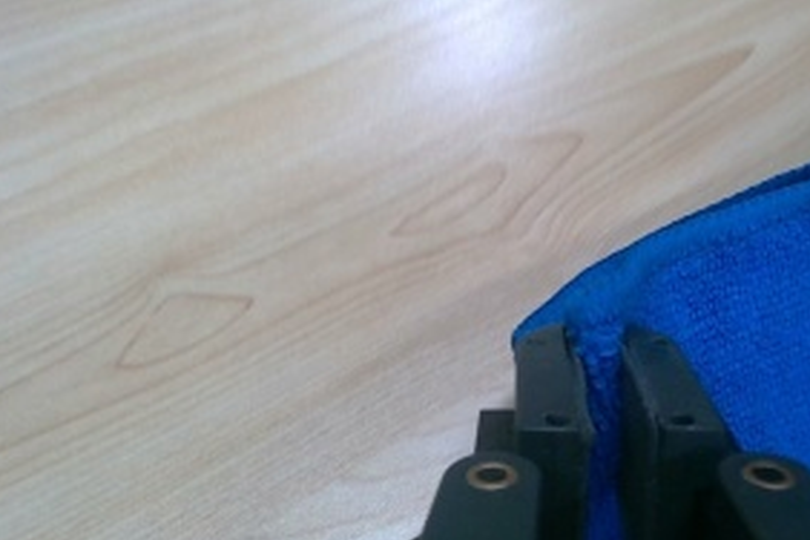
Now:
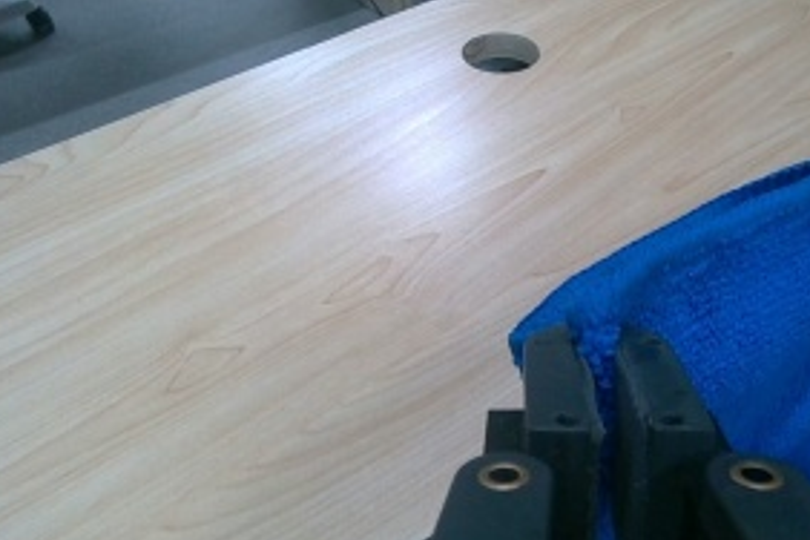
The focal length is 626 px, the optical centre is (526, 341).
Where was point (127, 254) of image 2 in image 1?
[76, 106]
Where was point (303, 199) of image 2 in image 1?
[366, 49]
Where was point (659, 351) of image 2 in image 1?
on the gripper
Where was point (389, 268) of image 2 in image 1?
[502, 185]
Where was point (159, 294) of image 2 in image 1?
[121, 184]
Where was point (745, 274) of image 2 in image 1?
moved
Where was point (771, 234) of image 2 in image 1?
moved
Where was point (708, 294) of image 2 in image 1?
moved
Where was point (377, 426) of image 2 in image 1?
hidden
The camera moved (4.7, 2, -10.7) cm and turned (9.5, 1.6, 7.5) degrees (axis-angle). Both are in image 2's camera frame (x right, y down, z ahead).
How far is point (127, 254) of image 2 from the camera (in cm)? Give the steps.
Match in image 1: (76, 106)
Lens distortion: small
Without the rotation = (76, 106) rotated by (-9.5, -1.6, -7.5) degrees = (48, 274)
Parallax in x = 48 - 127 = -79 px
Pixels from centre = 48 - 526 = -478 px
Depth = (focal length * move right - pixels from centre * move ahead) / parallax = (626 * 4.7 - (-478) * (-10.7)) / (-79) = (2942.2 - 5114.6) / (-79) = -2172.4 / (-79) = 27.5 cm
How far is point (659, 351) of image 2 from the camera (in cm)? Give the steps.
Match in image 1: it moves with the camera, so can't triangulate
Depth: about 9.0 cm
